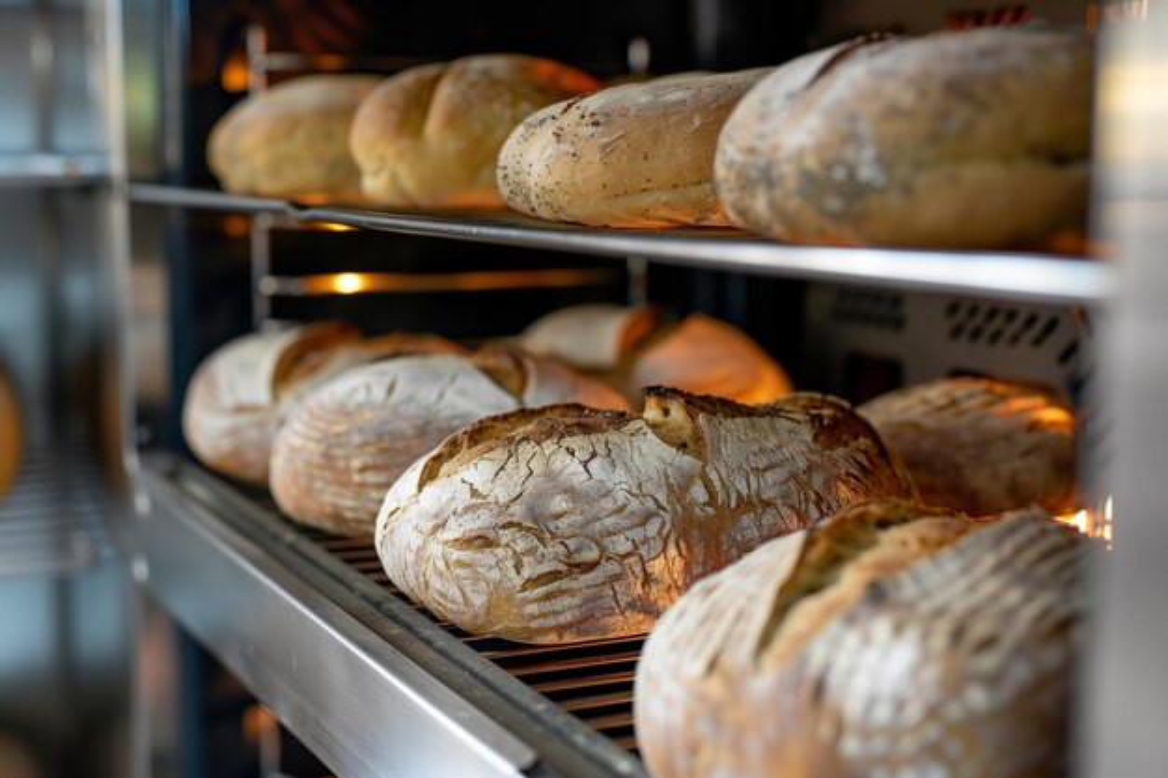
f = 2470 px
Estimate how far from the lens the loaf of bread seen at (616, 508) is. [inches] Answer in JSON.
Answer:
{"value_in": 43.0}
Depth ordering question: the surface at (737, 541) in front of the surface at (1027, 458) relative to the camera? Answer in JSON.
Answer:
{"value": true}
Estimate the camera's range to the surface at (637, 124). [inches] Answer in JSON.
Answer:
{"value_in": 45.1}
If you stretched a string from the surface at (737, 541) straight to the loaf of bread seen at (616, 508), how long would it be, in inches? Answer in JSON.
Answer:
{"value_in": 2.3}
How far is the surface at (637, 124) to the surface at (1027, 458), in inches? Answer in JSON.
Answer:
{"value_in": 11.5}
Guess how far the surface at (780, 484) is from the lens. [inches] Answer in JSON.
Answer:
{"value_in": 44.2}
